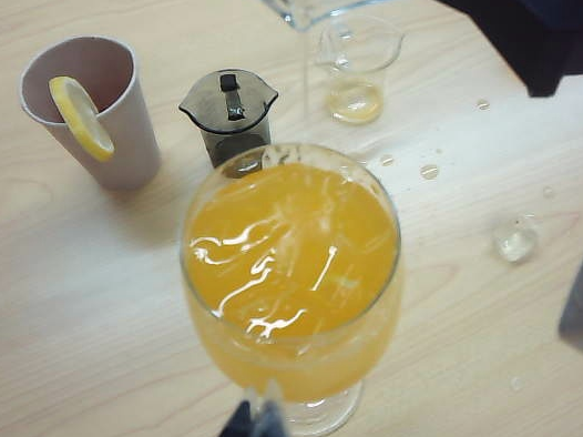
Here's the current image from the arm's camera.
| the cup @ (101, 63) major axis length | 104 mm |
| depth at the cup @ (101, 63) | 350 mm |
| breadth of the cup @ (101, 63) | 62 mm |
